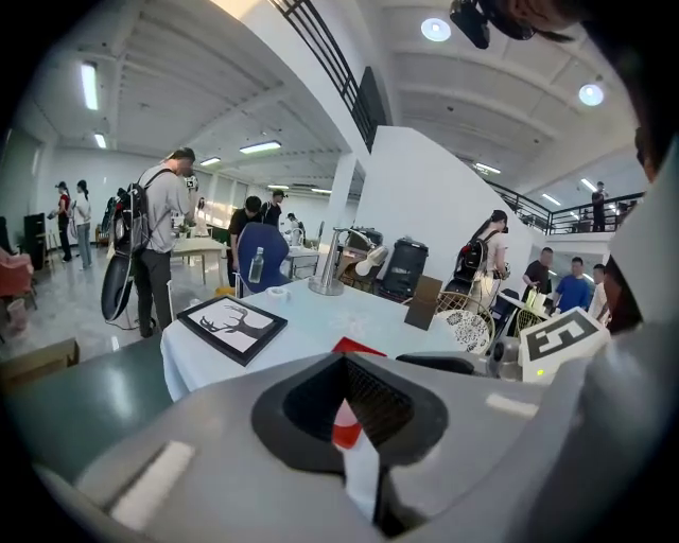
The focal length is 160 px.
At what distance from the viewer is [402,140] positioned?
2.685m

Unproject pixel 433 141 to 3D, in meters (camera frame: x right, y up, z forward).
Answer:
(1.878, 2.691, 2.454)

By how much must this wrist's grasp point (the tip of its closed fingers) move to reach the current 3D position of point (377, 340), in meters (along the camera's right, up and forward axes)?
(0.080, -0.114, 0.262)

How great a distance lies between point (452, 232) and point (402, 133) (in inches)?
93.16

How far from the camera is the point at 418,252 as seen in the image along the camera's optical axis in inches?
91.90

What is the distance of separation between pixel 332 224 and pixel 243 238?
5.812 feet

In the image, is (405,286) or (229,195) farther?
(229,195)

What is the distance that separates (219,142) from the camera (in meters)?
2.546

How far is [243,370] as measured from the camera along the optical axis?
0.683ft

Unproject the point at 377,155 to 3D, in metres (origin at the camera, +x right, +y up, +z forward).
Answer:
(0.770, 2.537, 2.950)

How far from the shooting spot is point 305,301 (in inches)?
19.19

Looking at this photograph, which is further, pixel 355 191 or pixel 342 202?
pixel 355 191

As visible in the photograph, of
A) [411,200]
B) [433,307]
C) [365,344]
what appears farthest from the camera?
[411,200]

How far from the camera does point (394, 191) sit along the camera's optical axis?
2.938m

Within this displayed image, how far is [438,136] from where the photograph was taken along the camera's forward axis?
3957 millimetres

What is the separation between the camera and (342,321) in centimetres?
42.6

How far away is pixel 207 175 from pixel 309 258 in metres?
5.088

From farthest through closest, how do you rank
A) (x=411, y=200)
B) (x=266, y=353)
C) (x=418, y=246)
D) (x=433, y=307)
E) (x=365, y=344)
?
(x=411, y=200), (x=418, y=246), (x=433, y=307), (x=365, y=344), (x=266, y=353)

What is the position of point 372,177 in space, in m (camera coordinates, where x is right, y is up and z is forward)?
(0.668, 2.024, 3.065)

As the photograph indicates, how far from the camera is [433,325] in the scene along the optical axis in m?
0.510

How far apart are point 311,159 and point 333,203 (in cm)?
152.8

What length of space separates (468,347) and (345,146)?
2917 mm

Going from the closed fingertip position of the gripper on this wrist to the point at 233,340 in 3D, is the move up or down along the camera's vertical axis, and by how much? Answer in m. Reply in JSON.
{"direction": "down", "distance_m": 0.070}

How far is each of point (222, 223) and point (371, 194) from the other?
16.080 ft

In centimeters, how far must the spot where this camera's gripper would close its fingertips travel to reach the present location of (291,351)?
22.2

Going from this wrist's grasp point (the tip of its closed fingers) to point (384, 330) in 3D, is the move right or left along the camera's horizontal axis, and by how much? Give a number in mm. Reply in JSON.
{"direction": "right", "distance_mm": 113}

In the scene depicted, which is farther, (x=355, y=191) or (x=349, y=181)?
(x=355, y=191)
